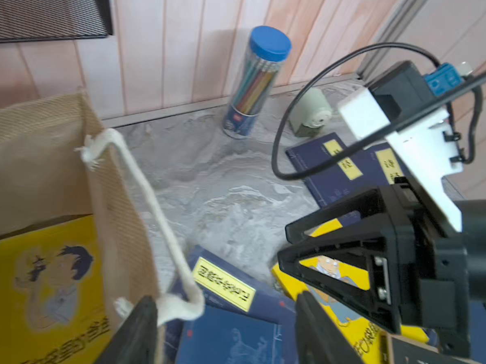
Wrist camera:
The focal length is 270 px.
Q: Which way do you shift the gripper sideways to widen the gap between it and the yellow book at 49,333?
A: right
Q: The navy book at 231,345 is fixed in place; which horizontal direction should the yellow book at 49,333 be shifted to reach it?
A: right
